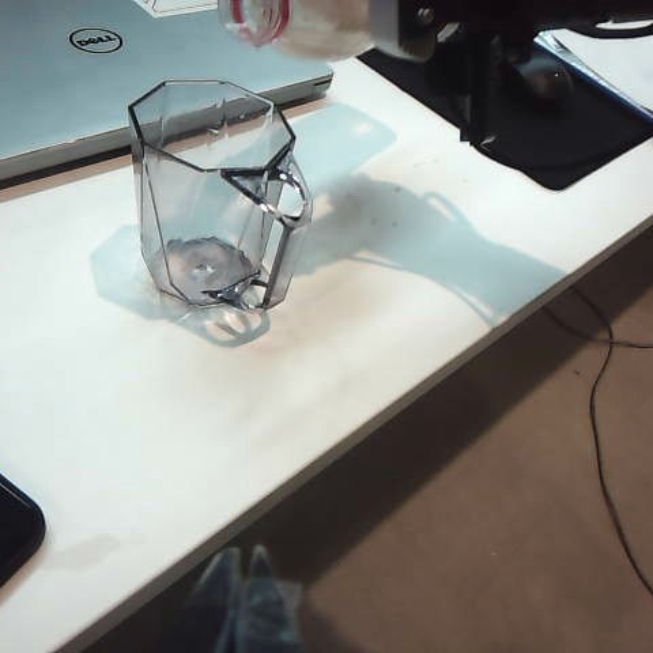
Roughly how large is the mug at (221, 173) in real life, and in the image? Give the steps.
Real size ≈ 12.4 cm
Opposite edges: (213, 80), (234, 310)
Size in pixels = √((234 - 213)² + (310 - 80)²) = 231 px
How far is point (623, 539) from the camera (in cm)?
116.5
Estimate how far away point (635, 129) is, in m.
0.606
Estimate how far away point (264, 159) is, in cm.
32.8
